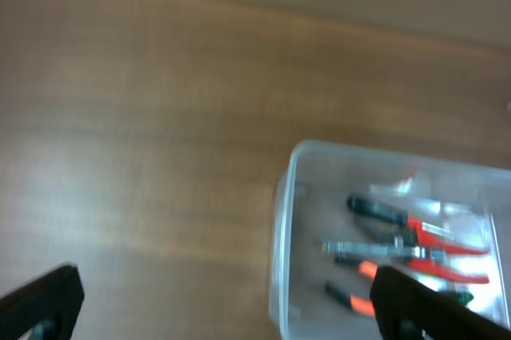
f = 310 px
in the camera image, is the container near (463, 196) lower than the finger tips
no
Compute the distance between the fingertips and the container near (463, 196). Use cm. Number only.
42.0
